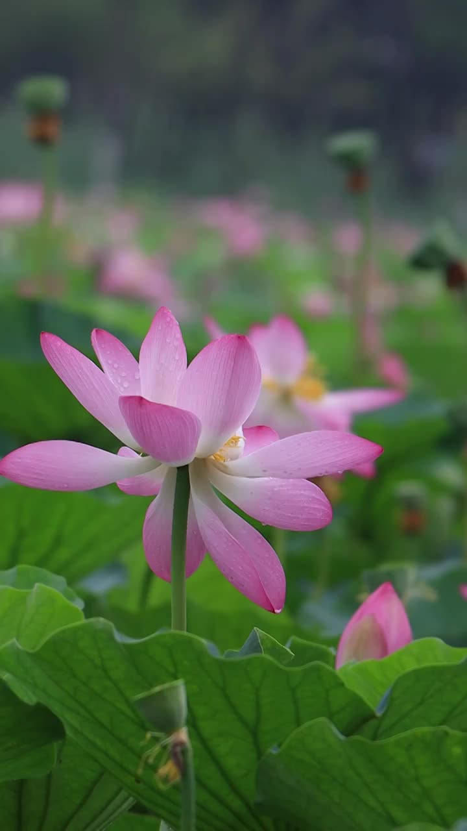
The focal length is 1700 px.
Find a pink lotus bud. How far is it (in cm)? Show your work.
Position in the image: (375, 628)
Endpoints: (337, 668), (399, 599)
Size in the image = √((399 − 337)² + (668 − 599)²) = 93 px
Actual size ≈ 6.9 cm
Depth = focal length × actual size / size in the image = 1700 × 6.9 / 93 = 126.1 cm
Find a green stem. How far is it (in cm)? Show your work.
Position in the image: (362, 281)
Endpoints: (357, 379), (369, 186)
Size in the image = √((369 − 357)² + (379 − 186)²) = 193 px
Actual size ≈ 32.3 cm
Depth = focal length × actual size / size in the image = 1700 × 32.3 / 193 = 284.5 cm
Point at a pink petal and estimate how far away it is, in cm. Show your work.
Position in the image: (306, 456)
Endpoints: (221, 468), (379, 446)
Size in the image = √((379 − 221)² + (468 − 446)²) = 160 px
Actual size ≈ 10.8 cm
Depth = focal length × actual size / size in the image = 1700 × 10.8 / 160 = 114.8 cm
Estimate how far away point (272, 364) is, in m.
1.882
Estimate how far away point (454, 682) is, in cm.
112.4
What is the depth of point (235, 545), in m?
1.158
